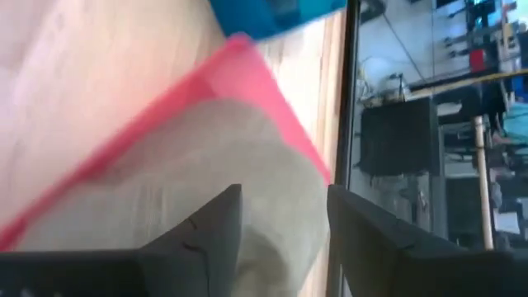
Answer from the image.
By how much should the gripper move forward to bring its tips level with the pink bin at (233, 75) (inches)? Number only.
8.0
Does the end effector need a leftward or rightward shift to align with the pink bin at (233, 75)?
left
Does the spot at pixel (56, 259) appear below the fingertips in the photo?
yes
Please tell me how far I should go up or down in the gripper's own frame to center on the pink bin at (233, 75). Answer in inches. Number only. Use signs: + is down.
-1.2
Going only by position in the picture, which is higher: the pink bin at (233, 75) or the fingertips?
the pink bin at (233, 75)
